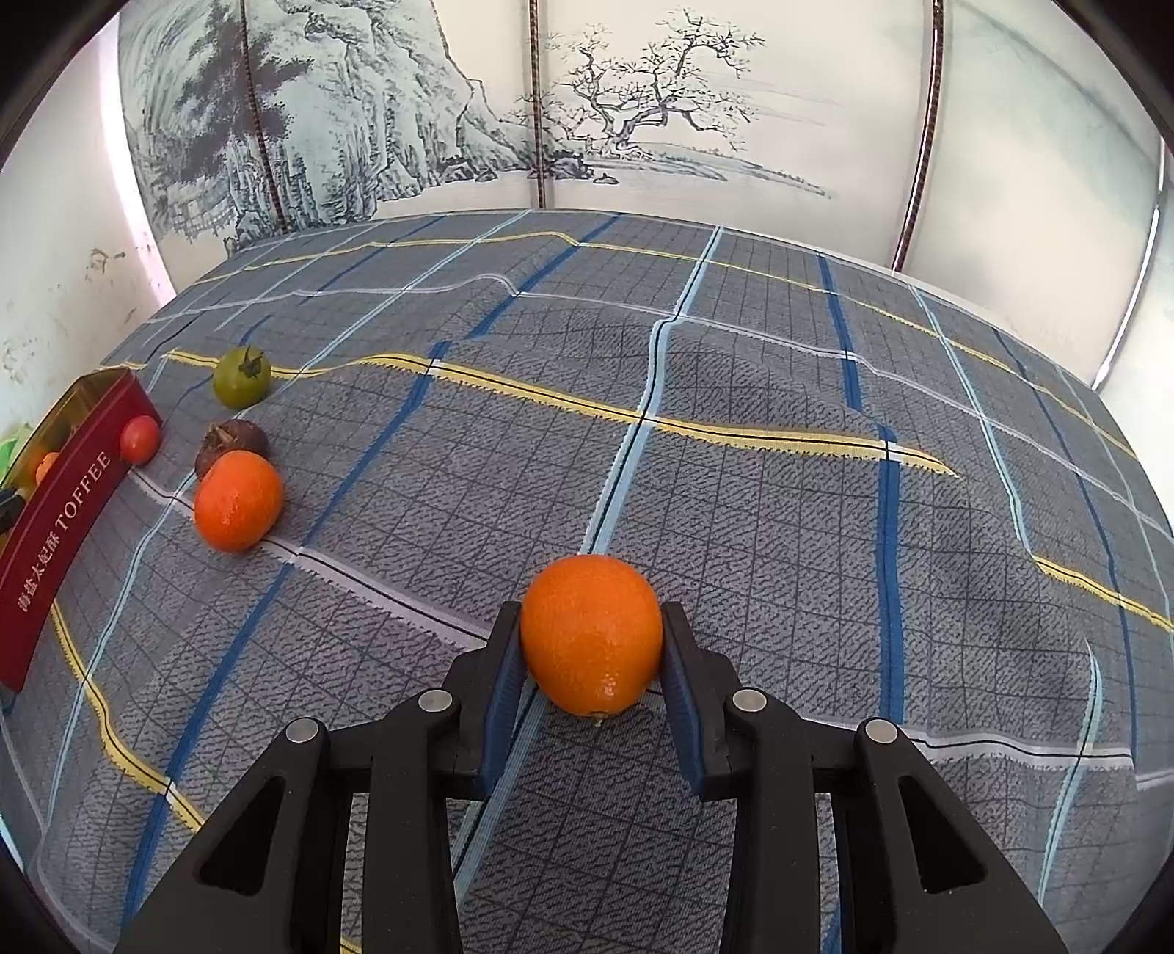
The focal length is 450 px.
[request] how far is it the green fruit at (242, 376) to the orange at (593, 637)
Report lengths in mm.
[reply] 236
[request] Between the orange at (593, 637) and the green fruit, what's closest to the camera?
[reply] orange
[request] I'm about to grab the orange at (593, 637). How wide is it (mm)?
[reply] 34
